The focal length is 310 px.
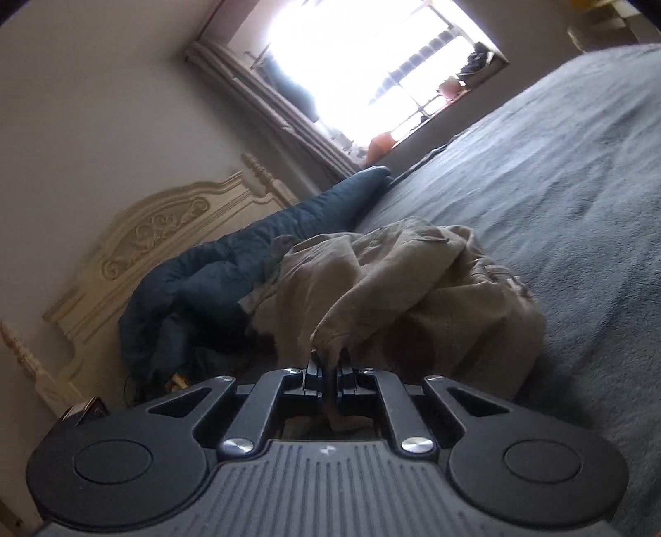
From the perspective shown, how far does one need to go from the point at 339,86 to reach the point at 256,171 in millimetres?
1069

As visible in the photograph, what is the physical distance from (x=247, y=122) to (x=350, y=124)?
0.815 m

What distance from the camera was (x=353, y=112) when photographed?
220.5 cm

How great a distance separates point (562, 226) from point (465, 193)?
329mm

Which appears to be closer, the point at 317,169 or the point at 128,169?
the point at 128,169

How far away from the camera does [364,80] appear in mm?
2071

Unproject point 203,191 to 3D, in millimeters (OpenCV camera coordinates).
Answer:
(-691, -508, 1533)

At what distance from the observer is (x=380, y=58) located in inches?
77.17

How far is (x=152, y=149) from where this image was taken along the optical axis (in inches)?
57.92

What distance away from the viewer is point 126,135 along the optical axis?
4.539 feet

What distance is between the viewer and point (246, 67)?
187.1 cm

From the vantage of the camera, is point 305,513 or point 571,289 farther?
point 571,289

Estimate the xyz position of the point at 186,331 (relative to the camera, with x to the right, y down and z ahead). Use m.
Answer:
(-0.417, 0.139, 0.827)

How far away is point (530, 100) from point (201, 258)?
1332mm

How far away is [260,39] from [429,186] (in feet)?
7.700

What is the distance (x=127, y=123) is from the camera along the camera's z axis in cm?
141.3

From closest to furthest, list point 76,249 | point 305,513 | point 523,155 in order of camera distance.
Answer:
point 305,513 → point 523,155 → point 76,249

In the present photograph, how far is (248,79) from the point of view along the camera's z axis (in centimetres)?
189.4

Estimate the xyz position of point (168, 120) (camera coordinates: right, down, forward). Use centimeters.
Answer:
(-106.3, -108.5, 162.7)

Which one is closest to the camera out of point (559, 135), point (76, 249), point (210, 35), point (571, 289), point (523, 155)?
point (571, 289)

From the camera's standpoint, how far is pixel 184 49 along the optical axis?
1821 mm

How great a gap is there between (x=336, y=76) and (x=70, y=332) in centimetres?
248.3

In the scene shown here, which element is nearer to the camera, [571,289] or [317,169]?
[571,289]
